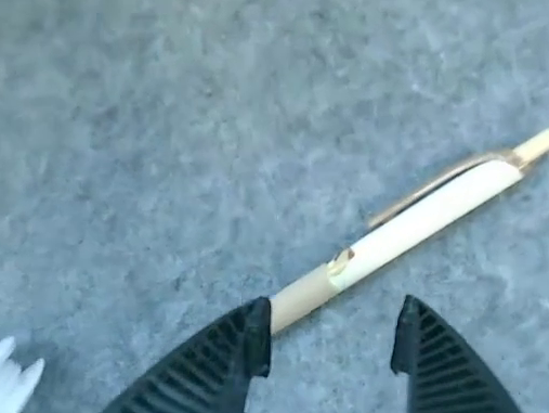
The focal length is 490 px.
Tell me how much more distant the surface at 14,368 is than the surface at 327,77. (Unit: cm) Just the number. 3.3
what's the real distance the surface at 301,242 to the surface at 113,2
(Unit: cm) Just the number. 11.4
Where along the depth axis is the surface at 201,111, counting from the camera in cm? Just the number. 17.8
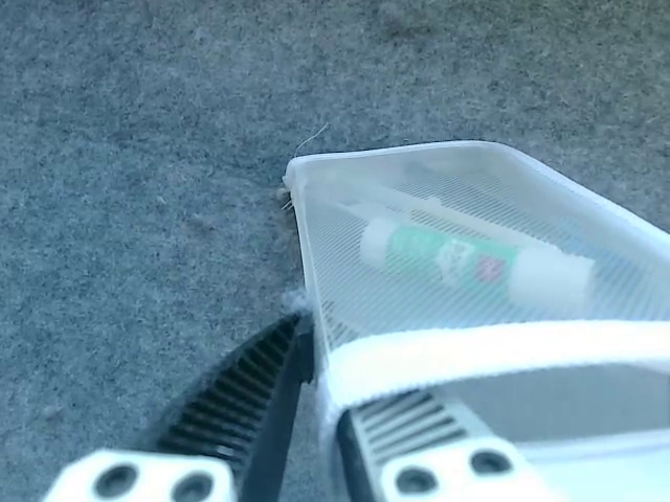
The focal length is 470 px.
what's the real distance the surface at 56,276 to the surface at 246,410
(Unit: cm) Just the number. 25.7
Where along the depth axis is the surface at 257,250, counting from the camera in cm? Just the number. 29.5
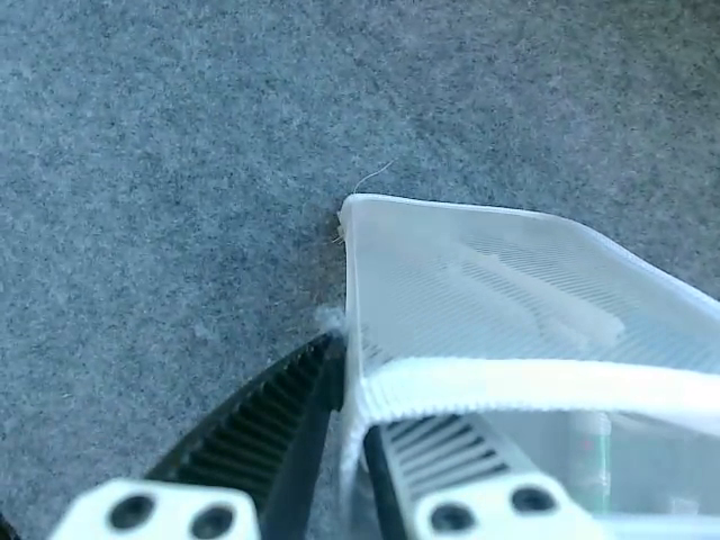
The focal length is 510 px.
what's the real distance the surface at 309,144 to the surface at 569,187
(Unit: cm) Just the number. 16.1
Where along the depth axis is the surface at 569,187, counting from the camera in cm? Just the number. 31.2
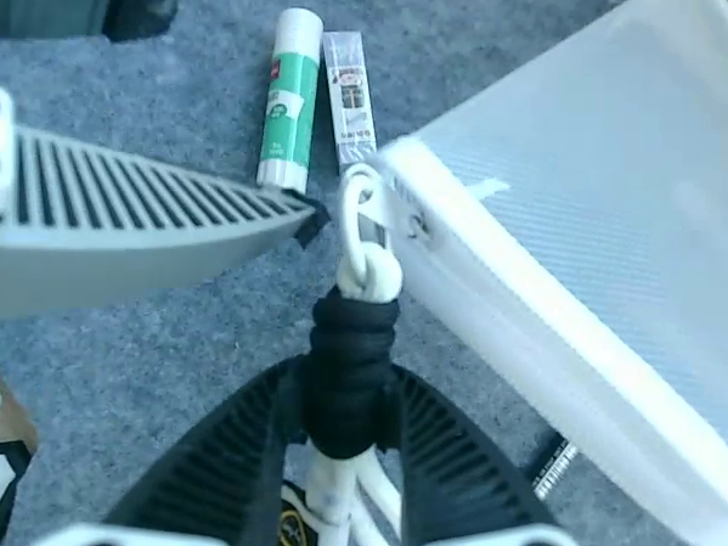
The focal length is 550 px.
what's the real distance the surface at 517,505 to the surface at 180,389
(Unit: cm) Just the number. 15.5
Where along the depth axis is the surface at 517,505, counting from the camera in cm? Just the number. 8.3
